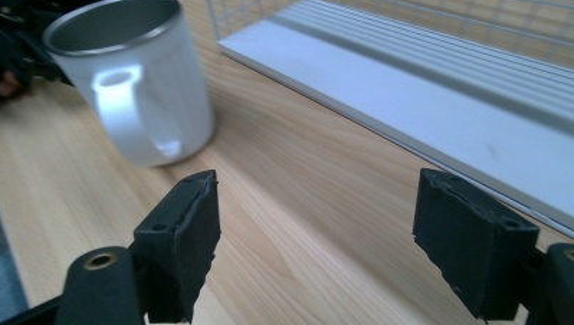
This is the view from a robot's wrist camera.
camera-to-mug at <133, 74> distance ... 18.0 centimetres
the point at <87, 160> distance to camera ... 26.6 centimetres
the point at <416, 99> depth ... 25.2 centimetres
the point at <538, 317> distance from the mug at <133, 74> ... 20.0 centimetres
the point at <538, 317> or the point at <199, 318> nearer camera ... the point at <538, 317>
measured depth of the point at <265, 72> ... 31.9 centimetres
